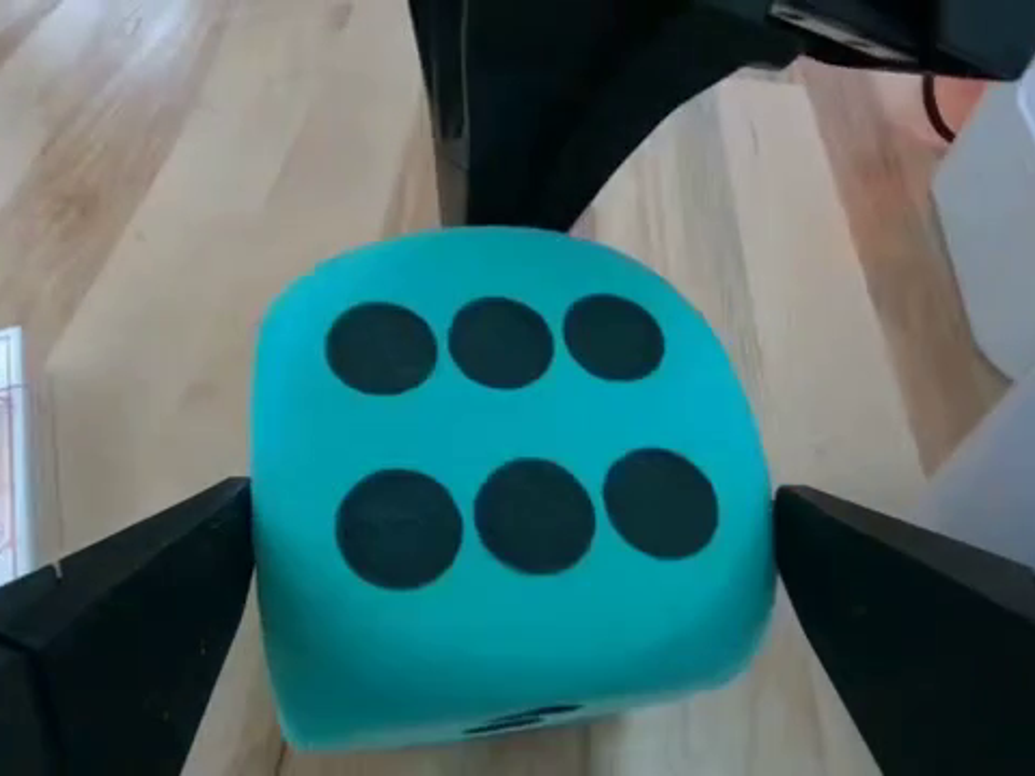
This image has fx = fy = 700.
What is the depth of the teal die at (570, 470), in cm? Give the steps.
Physical span ≈ 7.5 cm
Endpoints: (255, 506), (759, 450)
Span in the image = √((759 − 255)² + (506 − 450)²) = 507 px
Distance from the camera = focal length × physical span ÷ span in the image = 700 × 7.5 ÷ 507 = 10.4 cm
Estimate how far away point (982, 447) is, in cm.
18.7
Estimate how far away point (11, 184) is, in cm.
25.3
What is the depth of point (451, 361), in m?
0.11
